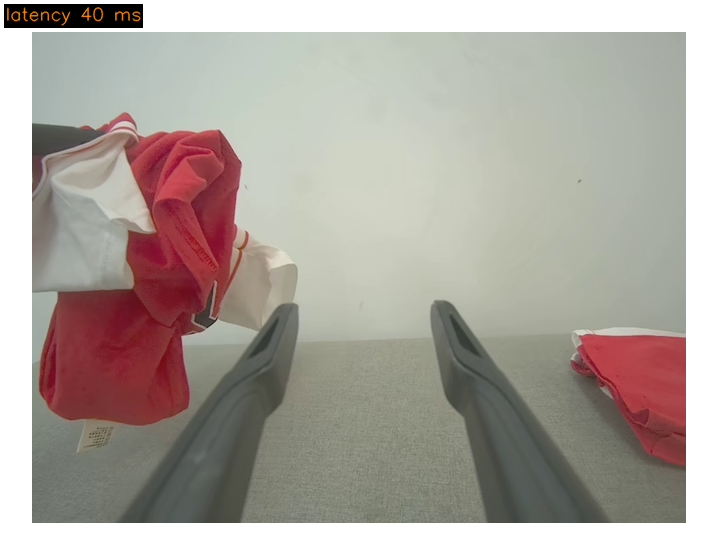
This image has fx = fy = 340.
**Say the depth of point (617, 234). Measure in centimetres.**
54.2 cm

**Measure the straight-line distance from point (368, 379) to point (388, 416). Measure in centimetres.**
7.3 cm

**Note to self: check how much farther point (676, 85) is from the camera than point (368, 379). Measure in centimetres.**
8.7 cm

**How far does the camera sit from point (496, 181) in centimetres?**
56.0 cm

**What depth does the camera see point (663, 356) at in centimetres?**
30.0 cm

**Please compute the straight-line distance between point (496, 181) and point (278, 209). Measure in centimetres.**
39.1 cm

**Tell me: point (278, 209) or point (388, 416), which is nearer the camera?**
point (388, 416)

